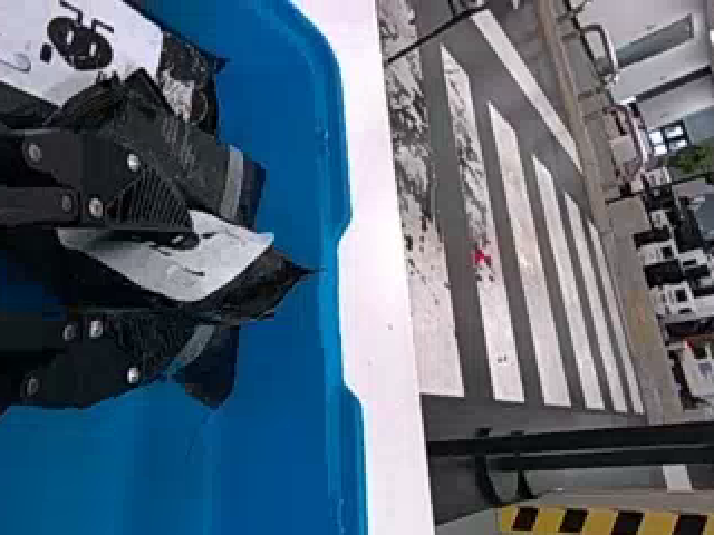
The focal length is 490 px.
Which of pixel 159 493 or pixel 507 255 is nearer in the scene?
pixel 159 493

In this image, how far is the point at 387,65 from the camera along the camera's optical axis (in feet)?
7.512

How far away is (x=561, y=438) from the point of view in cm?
126.1

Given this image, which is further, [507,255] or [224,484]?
[507,255]

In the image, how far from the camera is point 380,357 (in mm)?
365

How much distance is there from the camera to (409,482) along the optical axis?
0.350 m

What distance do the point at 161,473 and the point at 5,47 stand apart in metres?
0.181

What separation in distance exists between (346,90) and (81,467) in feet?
1.197

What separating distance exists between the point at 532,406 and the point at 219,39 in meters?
2.645

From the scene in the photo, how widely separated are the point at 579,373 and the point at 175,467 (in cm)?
358.6

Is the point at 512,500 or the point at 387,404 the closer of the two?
the point at 387,404

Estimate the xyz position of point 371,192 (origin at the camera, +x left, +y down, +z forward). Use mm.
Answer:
(-12, -65, 423)

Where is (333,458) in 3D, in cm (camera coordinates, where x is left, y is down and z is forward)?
(1.0, 8.0, 20.4)

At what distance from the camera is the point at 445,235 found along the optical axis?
7.523 feet

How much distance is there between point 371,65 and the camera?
497 millimetres

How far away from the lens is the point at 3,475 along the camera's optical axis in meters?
0.163

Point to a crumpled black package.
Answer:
[188, 264]

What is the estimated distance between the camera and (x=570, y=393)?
3108 millimetres
